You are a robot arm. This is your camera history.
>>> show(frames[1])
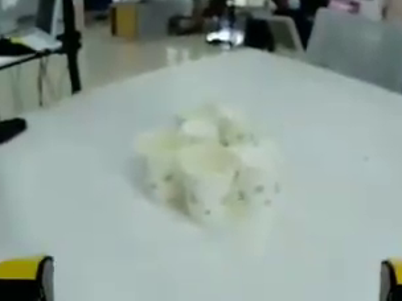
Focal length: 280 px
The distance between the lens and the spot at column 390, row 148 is 522 mm.
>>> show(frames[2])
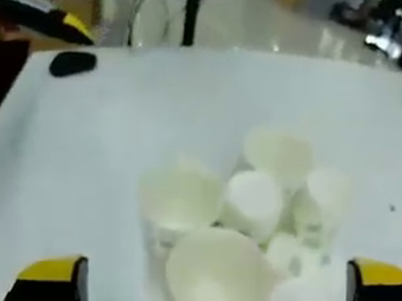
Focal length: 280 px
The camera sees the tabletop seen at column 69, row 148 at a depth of 352 mm.
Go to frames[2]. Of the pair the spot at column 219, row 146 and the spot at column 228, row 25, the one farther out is the spot at column 228, row 25.
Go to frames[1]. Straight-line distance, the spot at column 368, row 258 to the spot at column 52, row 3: 850 mm.
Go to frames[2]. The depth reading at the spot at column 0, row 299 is 191 mm.
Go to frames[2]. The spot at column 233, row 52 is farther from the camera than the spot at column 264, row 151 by 380 mm.
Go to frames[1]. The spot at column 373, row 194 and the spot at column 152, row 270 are 356 mm apart.
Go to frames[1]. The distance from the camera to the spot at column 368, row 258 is 293 mm.
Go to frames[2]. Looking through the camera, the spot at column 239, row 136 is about 420 mm away.
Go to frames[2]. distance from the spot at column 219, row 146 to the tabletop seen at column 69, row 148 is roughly 209 mm
